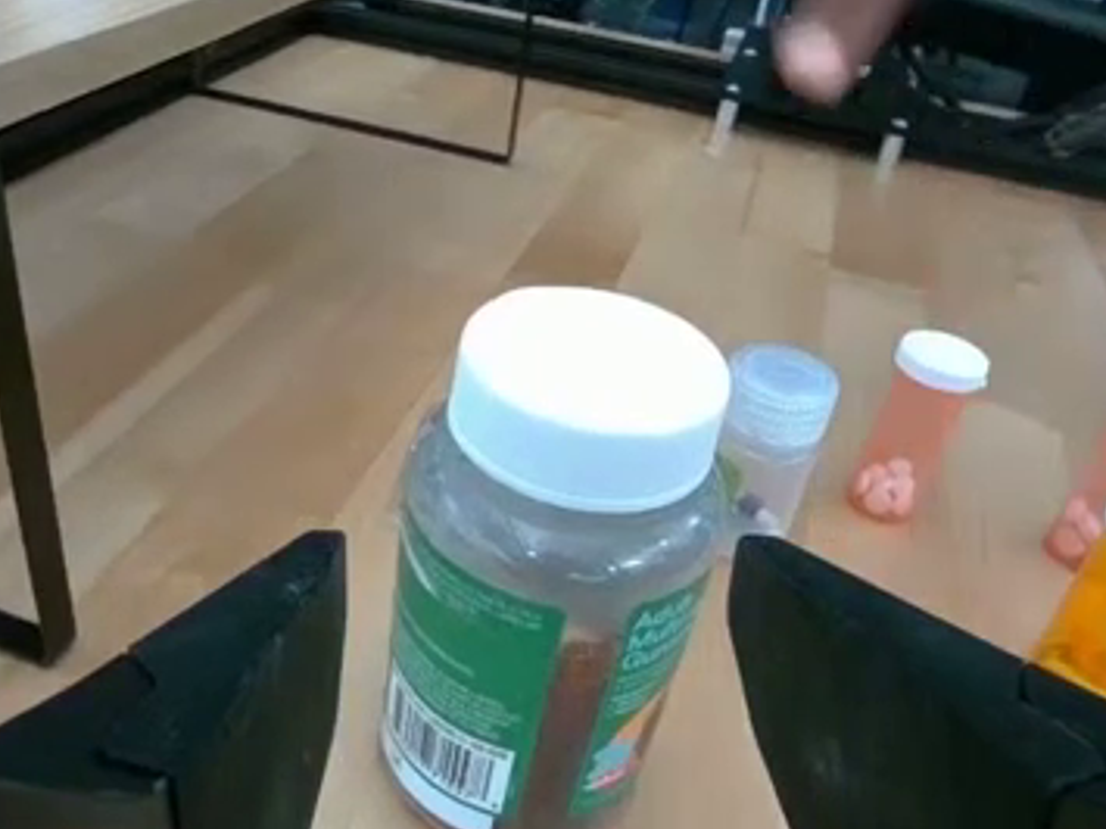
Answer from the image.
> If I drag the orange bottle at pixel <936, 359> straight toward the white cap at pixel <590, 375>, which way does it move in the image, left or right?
left
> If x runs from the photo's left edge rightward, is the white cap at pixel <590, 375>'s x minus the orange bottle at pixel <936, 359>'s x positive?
no
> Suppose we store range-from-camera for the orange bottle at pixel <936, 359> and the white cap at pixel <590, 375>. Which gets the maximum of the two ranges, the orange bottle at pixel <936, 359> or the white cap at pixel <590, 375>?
the orange bottle
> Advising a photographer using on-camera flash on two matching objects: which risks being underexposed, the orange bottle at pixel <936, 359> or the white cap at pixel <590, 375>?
the orange bottle
